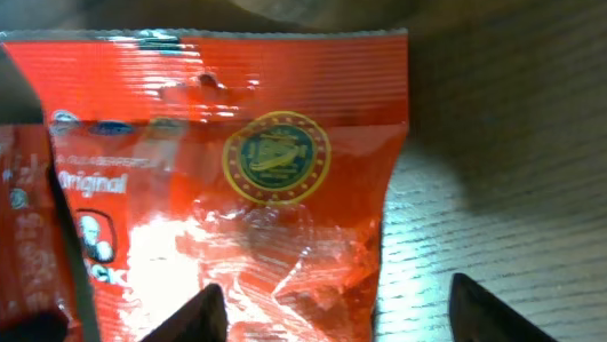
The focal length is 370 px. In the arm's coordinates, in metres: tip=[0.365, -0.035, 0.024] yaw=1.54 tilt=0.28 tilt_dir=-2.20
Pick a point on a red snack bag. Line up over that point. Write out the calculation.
Red snack bag: at (8, 148)
Where the gripper would land: (336, 293)
Offset right in the picture ≈ -0.127 m
Offset up in the picture ≈ 0.032 m
Picture right, in the arm's axes = (cos(yaw), sin(yaw)) = (cos(1.54), sin(1.54)) = (0.031, 1.000)
Picture up, in the arm's axes = (-sin(yaw), cos(yaw)) = (-1.000, 0.031)
Move = offset right × picture right + offset up × picture up = -0.127 × (0.031, 1.000) + 0.032 × (-1.000, 0.031) = (-0.036, -0.126) m
New position = tip + move = (0.365, -0.035) + (-0.036, -0.126) = (0.329, -0.161) m
Distance to move = √((-0.036)² + (-0.126)²) = 0.131 m
Already lined up (within 0.02 m)? 0.131 ≥ 0.02, so no
